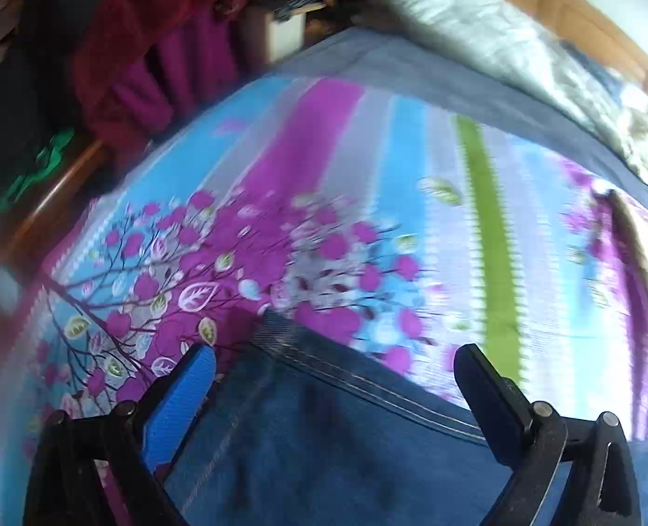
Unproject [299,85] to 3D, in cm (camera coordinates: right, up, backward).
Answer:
(-3.9, 27.1, -37.6)

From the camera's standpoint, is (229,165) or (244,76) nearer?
(229,165)

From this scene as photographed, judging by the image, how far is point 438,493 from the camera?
10.9cm

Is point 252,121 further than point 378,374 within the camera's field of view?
Yes

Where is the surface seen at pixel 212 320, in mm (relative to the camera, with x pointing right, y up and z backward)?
(-69, -35, -166)

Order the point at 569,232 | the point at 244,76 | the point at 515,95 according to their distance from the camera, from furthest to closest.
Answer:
the point at 244,76, the point at 515,95, the point at 569,232

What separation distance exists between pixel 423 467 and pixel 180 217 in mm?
247

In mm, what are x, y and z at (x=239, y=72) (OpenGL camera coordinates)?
(-250, 562, -685)

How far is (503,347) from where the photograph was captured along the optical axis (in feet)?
0.541

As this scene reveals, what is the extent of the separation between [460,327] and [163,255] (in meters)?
0.217

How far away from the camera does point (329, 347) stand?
6.27 inches

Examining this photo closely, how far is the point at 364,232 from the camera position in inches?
8.27

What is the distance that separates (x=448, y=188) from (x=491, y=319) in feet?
0.444

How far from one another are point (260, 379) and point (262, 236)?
0.102 meters

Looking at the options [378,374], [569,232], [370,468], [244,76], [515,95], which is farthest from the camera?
[244,76]

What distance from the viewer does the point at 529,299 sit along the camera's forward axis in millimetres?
188

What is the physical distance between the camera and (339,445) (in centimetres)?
12.7

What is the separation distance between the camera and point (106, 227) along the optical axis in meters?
0.207

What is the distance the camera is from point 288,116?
0.313 metres

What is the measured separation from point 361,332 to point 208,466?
11.9cm

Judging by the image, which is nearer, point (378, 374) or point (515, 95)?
point (378, 374)

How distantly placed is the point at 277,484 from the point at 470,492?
0.108 metres

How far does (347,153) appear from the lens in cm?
26.7
